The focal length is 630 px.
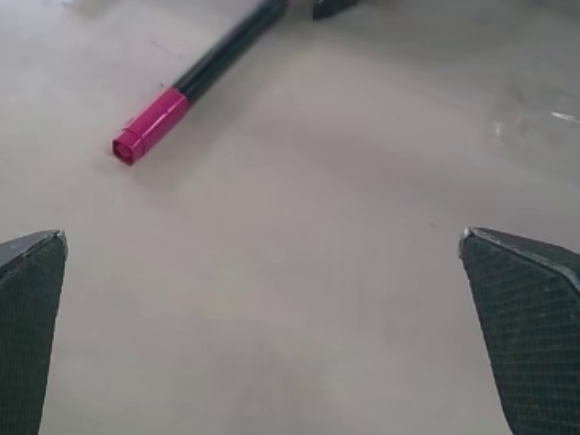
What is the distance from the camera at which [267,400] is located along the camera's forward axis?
16.1cm

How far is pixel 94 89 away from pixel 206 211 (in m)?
0.070

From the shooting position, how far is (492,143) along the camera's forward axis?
244mm

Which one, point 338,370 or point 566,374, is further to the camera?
point 338,370

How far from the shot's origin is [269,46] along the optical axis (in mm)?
258

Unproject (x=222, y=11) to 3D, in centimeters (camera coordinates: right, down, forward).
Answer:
(-2.9, -8.9, 26.8)

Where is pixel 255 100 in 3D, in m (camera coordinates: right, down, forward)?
(-0.013, -0.044, 0.237)

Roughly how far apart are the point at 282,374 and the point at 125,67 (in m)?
0.136

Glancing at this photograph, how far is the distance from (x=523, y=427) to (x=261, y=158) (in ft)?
0.478

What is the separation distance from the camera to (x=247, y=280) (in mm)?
184

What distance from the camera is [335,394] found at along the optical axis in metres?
0.165

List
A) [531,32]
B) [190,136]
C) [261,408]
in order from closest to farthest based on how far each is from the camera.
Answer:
1. [261,408]
2. [190,136]
3. [531,32]

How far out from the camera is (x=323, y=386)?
0.166 meters

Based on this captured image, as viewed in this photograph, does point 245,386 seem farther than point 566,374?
Yes

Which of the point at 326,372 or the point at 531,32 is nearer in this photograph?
the point at 326,372

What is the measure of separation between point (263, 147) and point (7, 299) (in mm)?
156

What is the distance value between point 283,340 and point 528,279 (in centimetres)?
9.6

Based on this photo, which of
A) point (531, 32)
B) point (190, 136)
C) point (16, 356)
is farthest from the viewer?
point (531, 32)

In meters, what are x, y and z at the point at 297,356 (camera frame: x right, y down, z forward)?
(0.002, 0.038, 0.171)

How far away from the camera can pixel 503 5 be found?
1.001 feet

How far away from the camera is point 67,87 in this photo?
225 millimetres

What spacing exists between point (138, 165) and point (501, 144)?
0.444 ft

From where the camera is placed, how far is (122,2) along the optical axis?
0.261 metres
